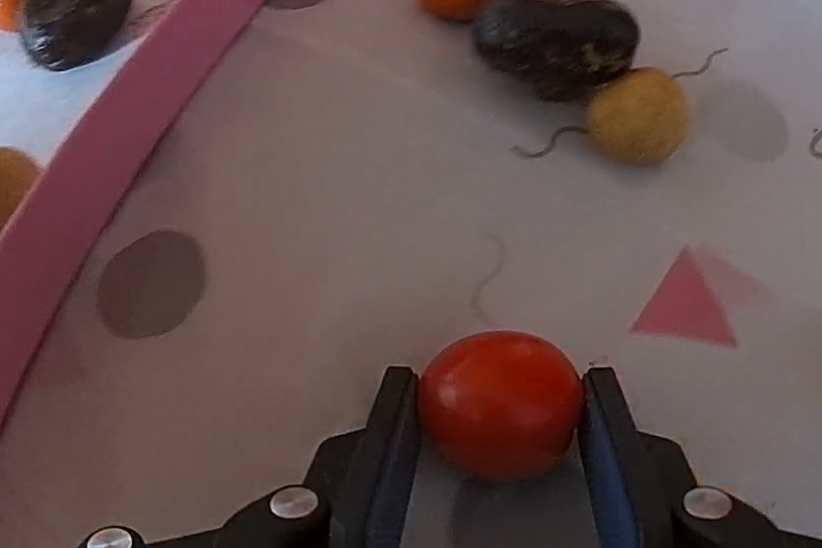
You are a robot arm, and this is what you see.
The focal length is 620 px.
[request] Does the yellowish fruit @ (637,119) have a width below 4 centimetres? Return a boolean.
[reply] True
[request] Keeping the camera still, which direction would the yellowish fruit @ (637,119) have to move to be centred left-to-right in the image? Answer left or right.
[reply] left
[request] With respect to the dark fruit @ (77,9), is the yellowish fruit @ (637,119) on the right or the left as seen in the photo?
[reply] right
